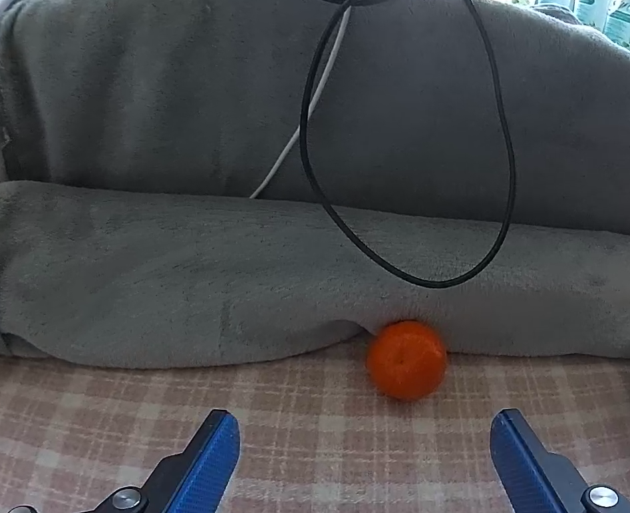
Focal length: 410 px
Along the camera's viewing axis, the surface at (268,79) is 20.0 cm out.
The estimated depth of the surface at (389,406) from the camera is 20.4 cm.
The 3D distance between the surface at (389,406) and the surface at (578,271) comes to 14.2 cm.
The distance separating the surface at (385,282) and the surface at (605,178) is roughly 16.5 cm.
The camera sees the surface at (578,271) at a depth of 21.3 cm.
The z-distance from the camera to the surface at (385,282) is 20.7 cm.
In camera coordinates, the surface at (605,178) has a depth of 21.5 cm.
